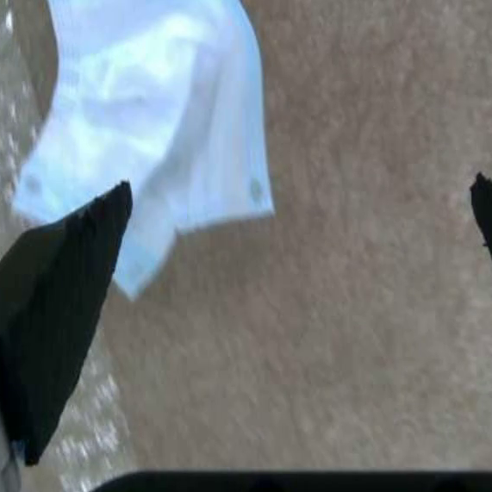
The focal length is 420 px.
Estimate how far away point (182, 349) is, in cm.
27.2
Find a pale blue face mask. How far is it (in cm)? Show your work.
Position in the image: (158, 110)
Edge pixels: (49, 115), (263, 141)
Apparent size = √((263 - 49)² + (141 - 115)²) = 216 px
True size ≈ 10.4 cm
Depth = focal length × true size / apparent size = 420 × 10.4 / 216 = 20.2 cm
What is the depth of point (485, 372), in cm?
37.1
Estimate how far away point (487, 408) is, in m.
0.38
